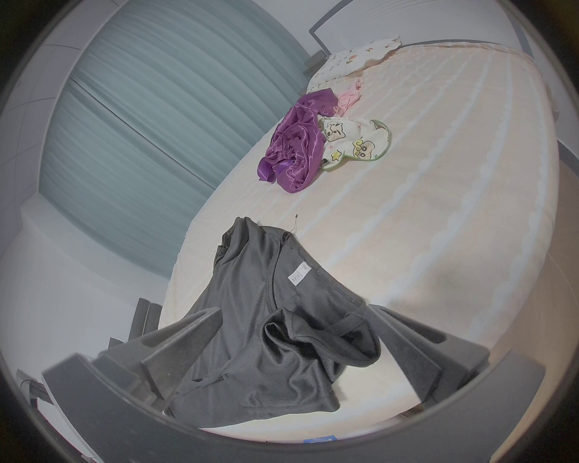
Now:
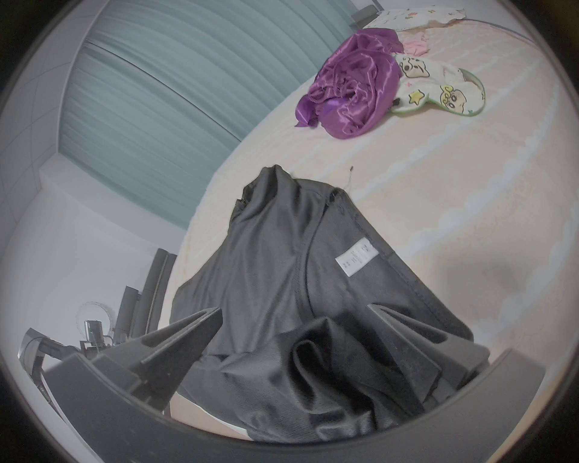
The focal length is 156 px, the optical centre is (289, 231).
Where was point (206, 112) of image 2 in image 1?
[180, 163]
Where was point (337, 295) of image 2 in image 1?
[292, 299]
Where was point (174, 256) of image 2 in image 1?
[156, 305]
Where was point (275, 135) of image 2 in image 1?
[244, 186]
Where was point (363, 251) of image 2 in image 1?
[303, 269]
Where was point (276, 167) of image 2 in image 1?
[246, 219]
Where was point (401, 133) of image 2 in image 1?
[327, 185]
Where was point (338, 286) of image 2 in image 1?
[291, 293]
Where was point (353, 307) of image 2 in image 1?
[300, 303]
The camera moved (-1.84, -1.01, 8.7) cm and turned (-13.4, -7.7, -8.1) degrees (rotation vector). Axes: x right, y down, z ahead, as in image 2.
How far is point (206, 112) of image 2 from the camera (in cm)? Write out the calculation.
In image 1: (180, 163)
Lens distortion: too large to triangulate
Estimated depth ≈ 112.2 cm
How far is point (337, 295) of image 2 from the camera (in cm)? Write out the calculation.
In image 1: (292, 299)
Lens distortion: small
Corrected for the turn = (292, 299) rotated by (13.4, 7.7, 8.1) degrees = (306, 261)
Parallax in y = 261 - 295 = -34 px
Pixels from centre = 261 - 231 = 30 px
Depth = (focal length × move down - pixels from centre × move ahead) / parallax = (156 × (-1.01) - 30 × 8.7) / (-34) = (-157.56 - 261) / (-34) = -418.56 / (-34) = 12.3 cm
